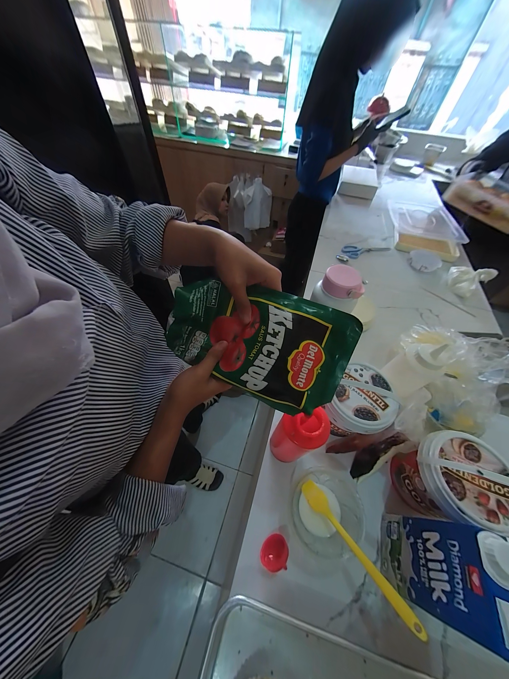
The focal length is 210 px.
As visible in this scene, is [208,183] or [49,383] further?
[208,183]

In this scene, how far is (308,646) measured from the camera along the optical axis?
0.966 ft

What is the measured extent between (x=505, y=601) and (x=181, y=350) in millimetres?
414

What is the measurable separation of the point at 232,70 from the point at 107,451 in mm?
2039

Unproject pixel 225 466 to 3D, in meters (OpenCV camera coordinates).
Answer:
(-0.150, 0.651, 1.101)

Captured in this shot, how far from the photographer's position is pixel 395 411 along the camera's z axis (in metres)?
0.365

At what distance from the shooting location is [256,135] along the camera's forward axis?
1584 millimetres

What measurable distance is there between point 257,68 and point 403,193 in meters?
1.105

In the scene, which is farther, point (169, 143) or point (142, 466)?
point (169, 143)

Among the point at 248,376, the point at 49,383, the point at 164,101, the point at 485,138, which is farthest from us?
the point at 164,101

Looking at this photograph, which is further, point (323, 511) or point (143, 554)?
point (323, 511)

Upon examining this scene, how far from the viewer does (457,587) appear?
230mm

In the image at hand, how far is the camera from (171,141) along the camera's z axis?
160.0cm

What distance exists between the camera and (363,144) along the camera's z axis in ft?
2.897

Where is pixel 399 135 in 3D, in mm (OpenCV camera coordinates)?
(872, -1223, 1285)

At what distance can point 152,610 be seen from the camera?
84.0 cm

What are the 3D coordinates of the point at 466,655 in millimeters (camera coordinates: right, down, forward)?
(293, 437, 296)

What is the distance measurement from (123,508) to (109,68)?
97.62 inches

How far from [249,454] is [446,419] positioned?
3.106 feet

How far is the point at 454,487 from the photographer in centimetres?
30.3

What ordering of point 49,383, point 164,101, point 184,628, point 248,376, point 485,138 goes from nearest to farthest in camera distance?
point 49,383, point 248,376, point 184,628, point 485,138, point 164,101

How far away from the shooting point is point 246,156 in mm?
1492

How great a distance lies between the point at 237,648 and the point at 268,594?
0.221 feet
